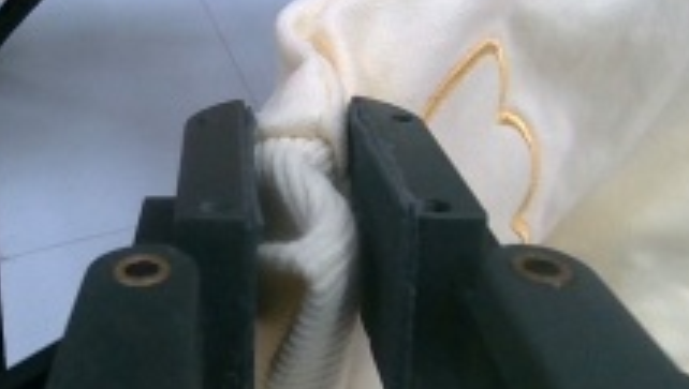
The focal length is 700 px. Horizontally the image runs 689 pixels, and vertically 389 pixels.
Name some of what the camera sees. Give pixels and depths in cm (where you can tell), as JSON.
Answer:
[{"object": "garment", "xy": [680, 104]}, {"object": "thick ribbed hem", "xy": [301, 217], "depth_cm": 9.6}]

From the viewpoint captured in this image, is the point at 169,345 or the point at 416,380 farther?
the point at 416,380

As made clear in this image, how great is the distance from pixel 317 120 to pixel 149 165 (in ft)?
0.522

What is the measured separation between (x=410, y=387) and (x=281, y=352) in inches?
0.74

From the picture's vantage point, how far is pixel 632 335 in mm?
67

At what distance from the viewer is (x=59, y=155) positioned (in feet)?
0.837

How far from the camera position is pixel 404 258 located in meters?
0.081

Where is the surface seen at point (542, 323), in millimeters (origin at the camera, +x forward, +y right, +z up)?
(68, 17, -11)

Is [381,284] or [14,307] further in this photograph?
[14,307]

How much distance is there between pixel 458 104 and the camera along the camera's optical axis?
0.160 meters

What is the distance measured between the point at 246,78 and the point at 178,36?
4.2 cm

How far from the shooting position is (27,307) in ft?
0.702

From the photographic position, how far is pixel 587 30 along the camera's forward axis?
172 millimetres

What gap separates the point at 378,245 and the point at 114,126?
20.5 cm

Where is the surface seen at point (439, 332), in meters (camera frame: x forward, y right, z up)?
(0.083, 0.010, -0.015)

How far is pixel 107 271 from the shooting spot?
0.071 meters

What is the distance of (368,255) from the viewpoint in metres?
0.093

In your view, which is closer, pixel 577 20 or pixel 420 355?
pixel 420 355
